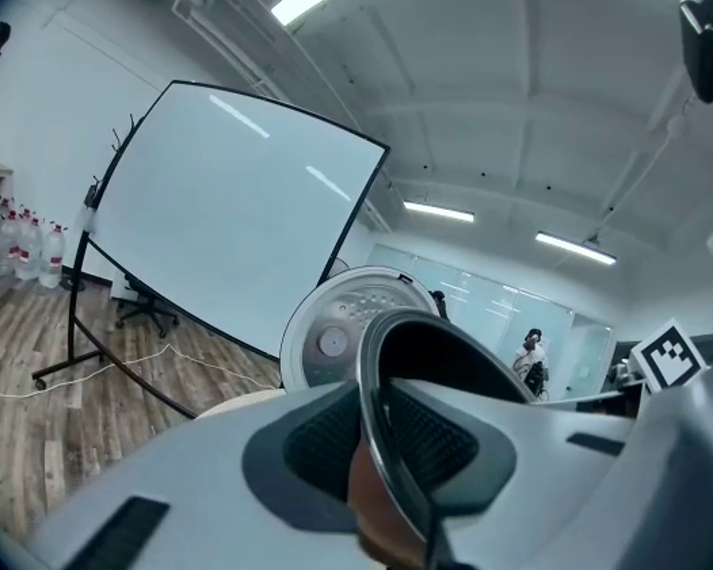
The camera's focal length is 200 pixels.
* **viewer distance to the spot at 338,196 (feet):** 2.2
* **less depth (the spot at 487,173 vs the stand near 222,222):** stand near 222,222
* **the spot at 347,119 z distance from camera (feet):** 9.5
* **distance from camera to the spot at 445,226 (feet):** 13.6
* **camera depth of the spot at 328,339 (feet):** 0.9
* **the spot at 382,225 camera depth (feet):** 14.9
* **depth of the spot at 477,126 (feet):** 6.8
